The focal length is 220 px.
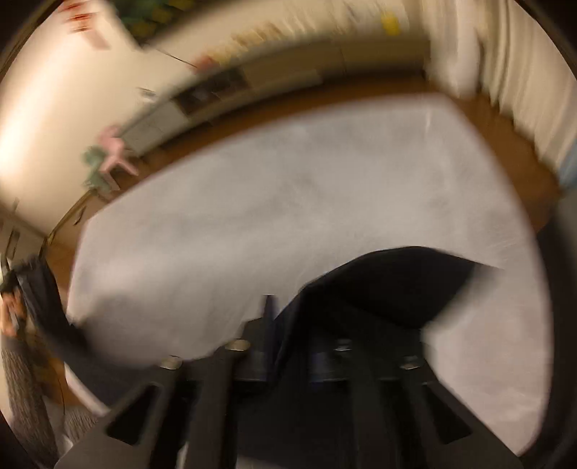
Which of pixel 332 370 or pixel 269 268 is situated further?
pixel 269 268

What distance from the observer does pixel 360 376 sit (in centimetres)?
6.7

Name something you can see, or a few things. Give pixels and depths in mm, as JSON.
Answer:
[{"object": "sheet", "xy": [288, 198], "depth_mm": 378}]

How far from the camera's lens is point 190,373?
7.4cm

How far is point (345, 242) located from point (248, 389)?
26.9 centimetres

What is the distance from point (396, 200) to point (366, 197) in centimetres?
5.0

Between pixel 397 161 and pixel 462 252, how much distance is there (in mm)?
193

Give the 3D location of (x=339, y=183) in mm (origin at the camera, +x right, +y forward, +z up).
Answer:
(88, 358, 100)

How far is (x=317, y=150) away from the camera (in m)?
0.405

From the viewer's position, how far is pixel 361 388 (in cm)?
6.1

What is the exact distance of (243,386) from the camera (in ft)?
0.235

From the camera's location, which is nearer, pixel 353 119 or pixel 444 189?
pixel 444 189

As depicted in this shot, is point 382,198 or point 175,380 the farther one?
point 382,198

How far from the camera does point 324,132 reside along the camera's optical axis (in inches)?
16.59

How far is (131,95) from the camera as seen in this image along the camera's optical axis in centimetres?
126.0

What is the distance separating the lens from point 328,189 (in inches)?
14.18

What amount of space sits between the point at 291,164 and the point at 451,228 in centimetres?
30.6

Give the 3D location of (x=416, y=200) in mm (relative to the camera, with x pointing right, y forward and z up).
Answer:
(202, 303, 67)
